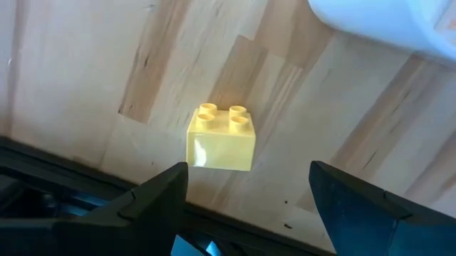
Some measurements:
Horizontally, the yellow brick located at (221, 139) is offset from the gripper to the left.
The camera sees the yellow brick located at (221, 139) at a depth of 10 cm.
